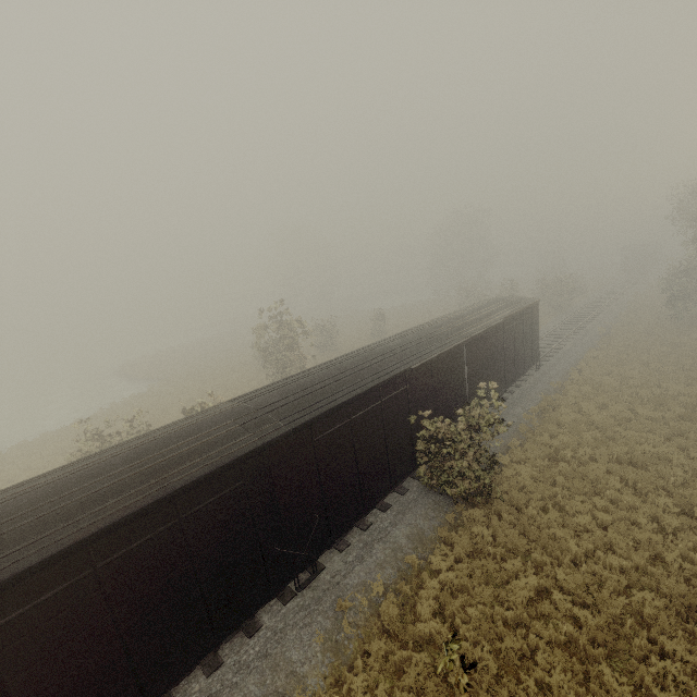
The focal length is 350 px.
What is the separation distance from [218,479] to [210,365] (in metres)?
32.8

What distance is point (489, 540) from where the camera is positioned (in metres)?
10.9

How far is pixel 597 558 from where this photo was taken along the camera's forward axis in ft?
32.0

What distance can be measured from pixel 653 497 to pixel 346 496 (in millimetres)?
10101

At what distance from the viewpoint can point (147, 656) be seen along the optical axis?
20.3ft

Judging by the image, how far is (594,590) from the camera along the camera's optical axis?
8516mm

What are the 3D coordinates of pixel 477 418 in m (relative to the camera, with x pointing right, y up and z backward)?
(4.28, -2.33, -11.57)

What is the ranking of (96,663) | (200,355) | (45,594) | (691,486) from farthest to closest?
(200,355) → (691,486) → (96,663) → (45,594)

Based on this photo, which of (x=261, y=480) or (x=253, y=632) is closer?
(x=261, y=480)

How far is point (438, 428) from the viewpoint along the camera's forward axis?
36.3 ft

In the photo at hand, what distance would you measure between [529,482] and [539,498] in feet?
2.42

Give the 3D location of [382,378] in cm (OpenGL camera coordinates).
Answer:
(103, -90, -1050)

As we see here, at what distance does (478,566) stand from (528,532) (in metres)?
2.44

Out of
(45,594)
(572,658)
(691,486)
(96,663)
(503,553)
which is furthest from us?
(691,486)

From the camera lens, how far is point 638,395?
18.2 metres

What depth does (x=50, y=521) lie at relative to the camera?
5.66 meters

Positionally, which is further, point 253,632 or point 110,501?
point 253,632

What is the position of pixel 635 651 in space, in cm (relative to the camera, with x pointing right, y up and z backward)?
(614, -649, -746)

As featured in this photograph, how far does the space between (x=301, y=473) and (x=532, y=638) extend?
6.44 metres

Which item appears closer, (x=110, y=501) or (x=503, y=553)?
(x=110, y=501)

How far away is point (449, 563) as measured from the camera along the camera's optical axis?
32.4ft

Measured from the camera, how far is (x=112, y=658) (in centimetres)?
580
